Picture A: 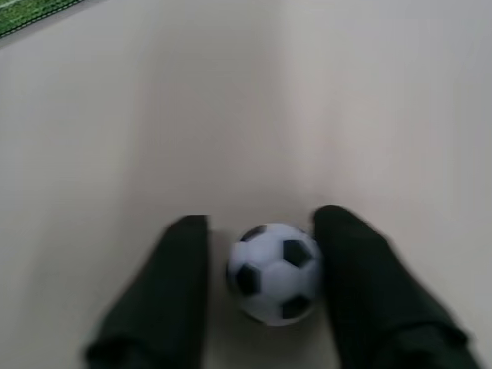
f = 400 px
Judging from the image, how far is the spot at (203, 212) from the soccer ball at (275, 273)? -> 1.5 inches
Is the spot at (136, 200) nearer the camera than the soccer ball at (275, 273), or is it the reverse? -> The soccer ball at (275, 273)
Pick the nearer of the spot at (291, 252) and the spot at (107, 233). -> The spot at (291, 252)
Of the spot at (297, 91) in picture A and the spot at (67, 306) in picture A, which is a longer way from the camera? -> The spot at (297, 91) in picture A
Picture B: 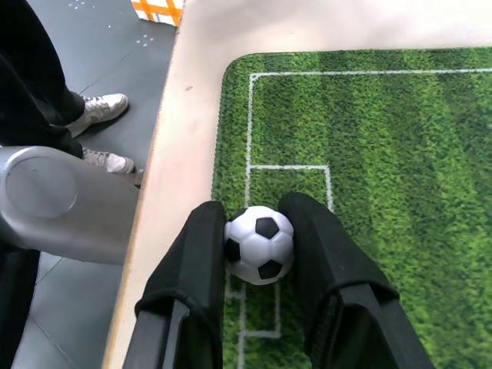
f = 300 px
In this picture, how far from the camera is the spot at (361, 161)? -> 4.5 inches
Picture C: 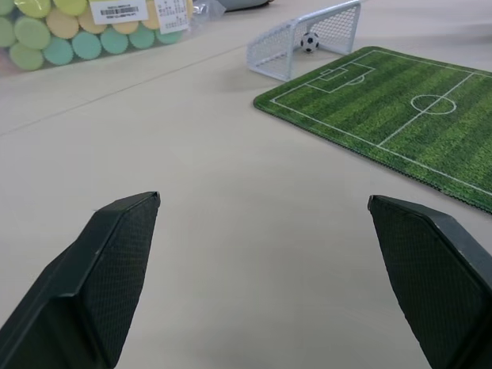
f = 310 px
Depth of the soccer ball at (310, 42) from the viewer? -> 14.8 inches
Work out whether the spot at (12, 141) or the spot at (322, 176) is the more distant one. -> The spot at (12, 141)
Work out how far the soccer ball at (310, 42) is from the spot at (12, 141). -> 12.8 inches
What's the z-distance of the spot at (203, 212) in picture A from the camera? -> 4.3 inches
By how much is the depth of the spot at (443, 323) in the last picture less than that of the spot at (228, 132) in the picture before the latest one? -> 2.4 inches
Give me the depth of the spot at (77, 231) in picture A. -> 4.2 inches
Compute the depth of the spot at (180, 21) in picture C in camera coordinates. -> 17.2 inches
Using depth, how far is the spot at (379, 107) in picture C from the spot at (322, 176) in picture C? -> 4.0 inches
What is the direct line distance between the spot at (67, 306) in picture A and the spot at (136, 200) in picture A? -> 1.3 inches
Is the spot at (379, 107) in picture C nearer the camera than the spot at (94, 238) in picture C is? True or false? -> False
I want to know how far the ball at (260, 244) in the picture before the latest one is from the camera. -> 3.1 inches
